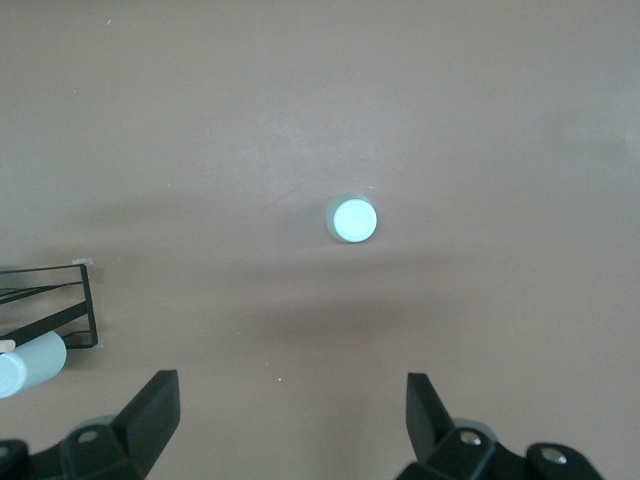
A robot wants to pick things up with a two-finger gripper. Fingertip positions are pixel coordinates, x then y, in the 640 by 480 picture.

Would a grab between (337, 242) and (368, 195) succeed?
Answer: Yes

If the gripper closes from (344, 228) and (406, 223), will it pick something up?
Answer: No

